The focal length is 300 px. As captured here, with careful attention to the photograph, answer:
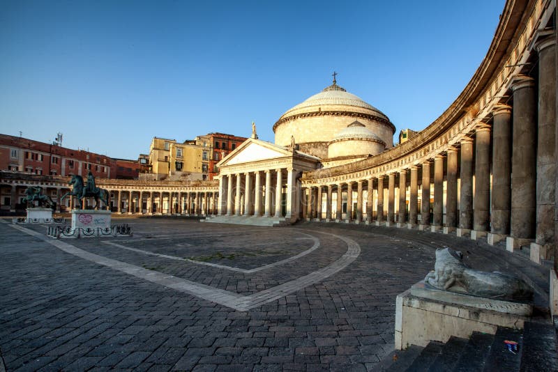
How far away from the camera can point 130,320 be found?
5234 mm

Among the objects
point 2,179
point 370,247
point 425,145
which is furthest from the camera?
point 2,179

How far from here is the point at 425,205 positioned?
762 inches

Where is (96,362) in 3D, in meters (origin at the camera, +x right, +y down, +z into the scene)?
(-2.38, 2.31, 3.89)

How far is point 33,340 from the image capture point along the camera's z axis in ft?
14.8

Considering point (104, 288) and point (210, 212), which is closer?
point (104, 288)

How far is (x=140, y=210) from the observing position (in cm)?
6531

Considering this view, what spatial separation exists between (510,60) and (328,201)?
90.1 feet

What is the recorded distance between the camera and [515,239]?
8.37 metres

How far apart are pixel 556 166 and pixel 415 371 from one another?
3.42m

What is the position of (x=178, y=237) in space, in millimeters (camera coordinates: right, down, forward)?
(-6715, 3439, 19984)

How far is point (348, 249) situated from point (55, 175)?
66.9 m

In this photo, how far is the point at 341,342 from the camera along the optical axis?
15.0 ft

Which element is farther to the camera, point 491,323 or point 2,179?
point 2,179

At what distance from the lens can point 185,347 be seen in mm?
4297

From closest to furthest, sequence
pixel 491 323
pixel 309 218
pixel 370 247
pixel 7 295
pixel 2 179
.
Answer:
pixel 491 323 < pixel 7 295 < pixel 370 247 < pixel 309 218 < pixel 2 179

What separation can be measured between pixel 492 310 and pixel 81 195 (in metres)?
23.9

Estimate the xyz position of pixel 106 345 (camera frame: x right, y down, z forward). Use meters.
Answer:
(-2.53, 2.33, 4.36)

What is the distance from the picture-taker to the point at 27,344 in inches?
172

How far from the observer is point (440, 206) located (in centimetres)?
1805

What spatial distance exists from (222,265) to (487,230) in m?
10.5

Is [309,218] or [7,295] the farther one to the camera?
[309,218]

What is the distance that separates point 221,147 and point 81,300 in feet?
237
